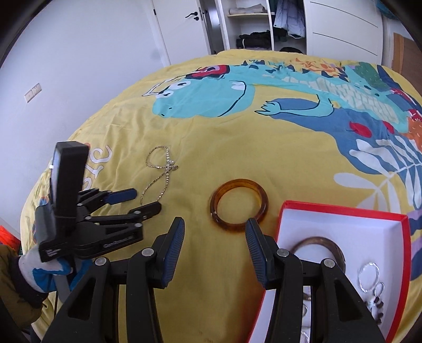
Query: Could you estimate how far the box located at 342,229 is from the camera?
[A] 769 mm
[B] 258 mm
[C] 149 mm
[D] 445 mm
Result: C
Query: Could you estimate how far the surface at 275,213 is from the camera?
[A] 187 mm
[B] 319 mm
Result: A
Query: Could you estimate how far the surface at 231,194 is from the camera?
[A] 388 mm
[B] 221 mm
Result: B
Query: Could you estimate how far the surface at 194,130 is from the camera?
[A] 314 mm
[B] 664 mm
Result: A
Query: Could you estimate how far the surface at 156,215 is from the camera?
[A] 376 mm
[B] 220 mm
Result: B
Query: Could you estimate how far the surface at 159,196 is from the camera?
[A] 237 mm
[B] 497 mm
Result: A
